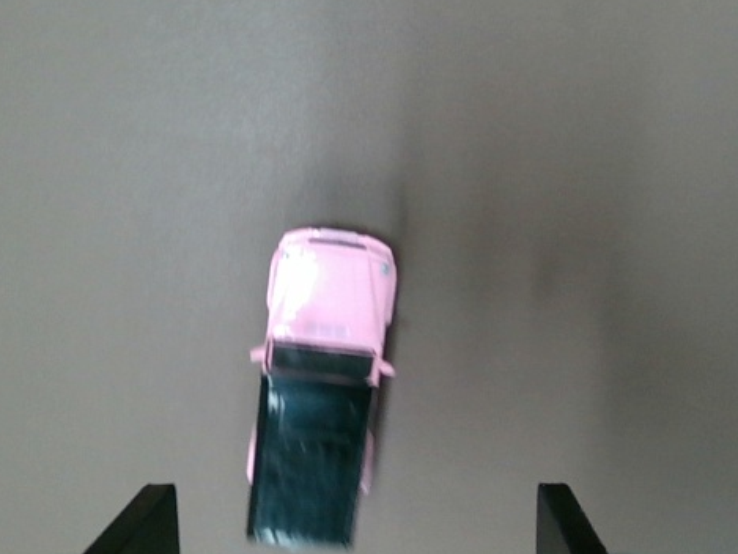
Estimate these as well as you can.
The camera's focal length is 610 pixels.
depth reading for the spot at pixel column 76, row 320 = 10.6 in
distance from camera to the spot at pixel column 298, row 268 = 9.4 in
the spot at pixel column 579, row 321 depth estimate = 10.8 in
point-to-point distance the spot at pixel column 650, row 139–the spot at pixel column 298, row 268 = 6.3 in
distance from camera to the spot at pixel column 735, row 22 = 9.7 in
the spot at pixel column 103, row 369 ↔ the spot at pixel column 667, row 532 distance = 11.0 in
camera range to the spot at pixel column 667, row 532 = 11.6 in
viewer distance to the spot at pixel column 103, row 369 = 10.8 in
